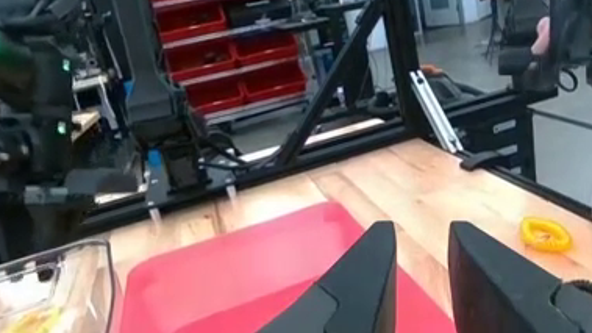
The camera's distance to the point at x=420, y=144 comes out to 79 centimetres.
Between the point at x=30, y=233 and the point at x=460, y=288, the more distant from the lens is the point at x=30, y=233.
The point at x=317, y=252 is at a depth of 49 centimetres.
The point at x=46, y=250 sits 50 centimetres from the camera.
The point at x=584, y=274 has a depth from the camera of 38 centimetres.
The point at x=460, y=288 lies at a distance from the point at x=420, y=144 of about 73 centimetres.
The camera's distance to the point at x=35, y=2 comes out to 48 centimetres.
